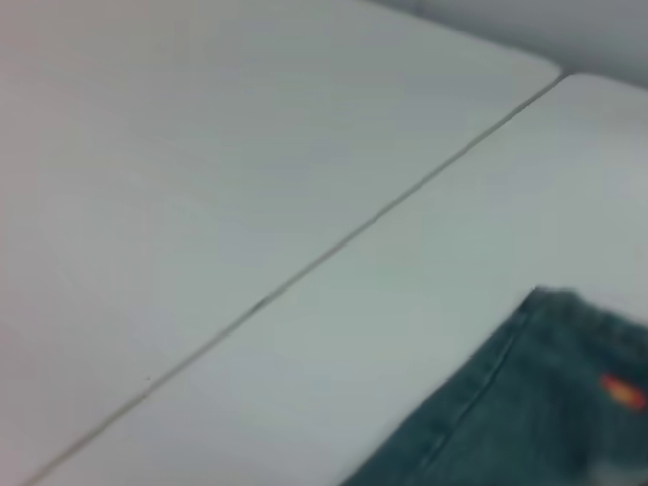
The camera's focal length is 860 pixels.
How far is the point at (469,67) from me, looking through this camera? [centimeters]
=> 83.1 cm
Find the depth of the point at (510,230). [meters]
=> 0.611 m
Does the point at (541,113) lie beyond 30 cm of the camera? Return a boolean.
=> true
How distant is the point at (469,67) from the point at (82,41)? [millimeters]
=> 368 mm
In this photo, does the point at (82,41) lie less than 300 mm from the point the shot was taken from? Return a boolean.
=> false
